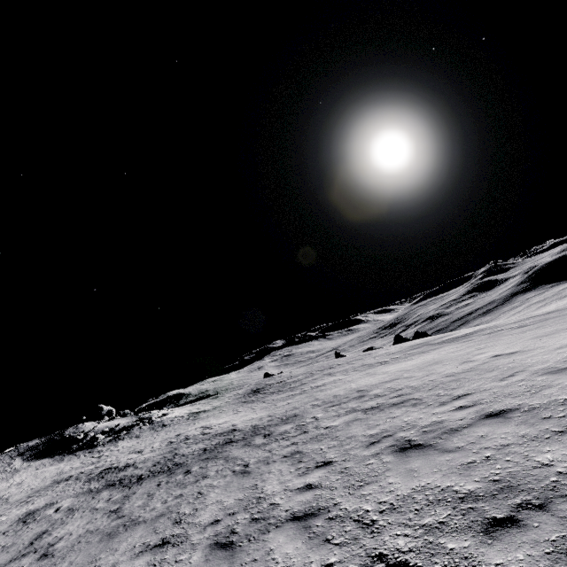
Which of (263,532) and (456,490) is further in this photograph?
(263,532)

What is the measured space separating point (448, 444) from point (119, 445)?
4006 cm

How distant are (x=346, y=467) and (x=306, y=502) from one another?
4.23ft

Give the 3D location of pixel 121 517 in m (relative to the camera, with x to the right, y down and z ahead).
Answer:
(-5.51, 7.98, 9.66)

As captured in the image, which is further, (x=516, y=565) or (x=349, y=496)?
(x=349, y=496)

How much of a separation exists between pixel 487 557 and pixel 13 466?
51937 mm

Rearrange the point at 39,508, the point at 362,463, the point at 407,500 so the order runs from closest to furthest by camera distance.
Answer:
1. the point at 407,500
2. the point at 362,463
3. the point at 39,508

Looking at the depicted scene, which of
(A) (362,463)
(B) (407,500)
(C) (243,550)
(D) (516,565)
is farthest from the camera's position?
(A) (362,463)

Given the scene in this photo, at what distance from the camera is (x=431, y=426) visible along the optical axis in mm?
6523

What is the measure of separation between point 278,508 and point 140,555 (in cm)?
349

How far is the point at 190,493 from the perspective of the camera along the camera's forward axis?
925 centimetres

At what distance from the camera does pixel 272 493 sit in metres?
6.63

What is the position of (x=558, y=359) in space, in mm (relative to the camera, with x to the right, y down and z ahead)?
(7175, 1976, 7395)

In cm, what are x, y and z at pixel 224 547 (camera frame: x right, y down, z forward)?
(-108, 483, 520)

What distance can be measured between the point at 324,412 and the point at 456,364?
19.8 feet

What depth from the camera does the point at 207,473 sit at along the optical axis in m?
10.8

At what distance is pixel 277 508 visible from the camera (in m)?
5.77

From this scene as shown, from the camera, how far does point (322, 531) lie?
441 centimetres

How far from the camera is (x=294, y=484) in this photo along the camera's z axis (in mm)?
6648

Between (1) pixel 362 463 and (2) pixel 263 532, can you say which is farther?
(1) pixel 362 463

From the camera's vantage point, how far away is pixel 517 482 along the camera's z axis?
144 inches

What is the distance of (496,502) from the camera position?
11.4 ft

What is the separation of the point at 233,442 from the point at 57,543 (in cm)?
716
